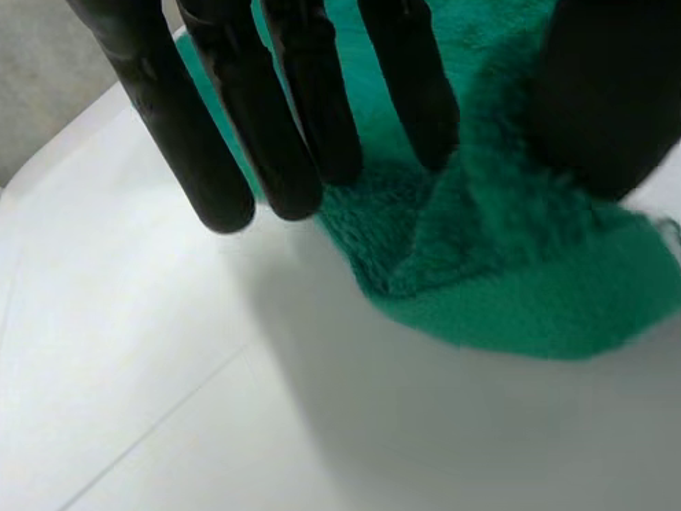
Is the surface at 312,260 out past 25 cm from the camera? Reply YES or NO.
NO.
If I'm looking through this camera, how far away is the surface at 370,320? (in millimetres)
~139 mm.
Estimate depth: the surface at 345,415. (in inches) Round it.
~5 in.
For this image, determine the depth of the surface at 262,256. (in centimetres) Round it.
~19 cm.
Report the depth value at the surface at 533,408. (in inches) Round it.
~4 in.
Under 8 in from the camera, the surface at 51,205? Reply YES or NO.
NO.
